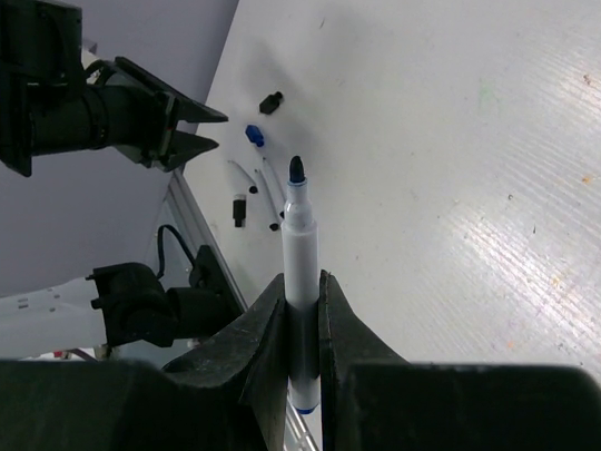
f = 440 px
Q: Is the spot at (457, 267) or the spot at (242, 27) the nearer one?
A: spot at (457, 267)
Q: i need the depth for the spot at (355, 60)
Measure in metres. Digits only.
A: 0.394
Q: Which of the spot at (36, 176) or the spot at (471, 219) is the shorter distance from the camera?
A: spot at (471, 219)
Q: How far back from the lens is the spot at (27, 225) in metres? Digits only.
A: 0.697
Q: How far does the camera sit from the spot at (483, 35) in metres? Digits only.
A: 0.288
Q: How long would a straight line from the spot at (483, 35) to the spot at (471, 219) be in metres? Digits only.
A: 0.125
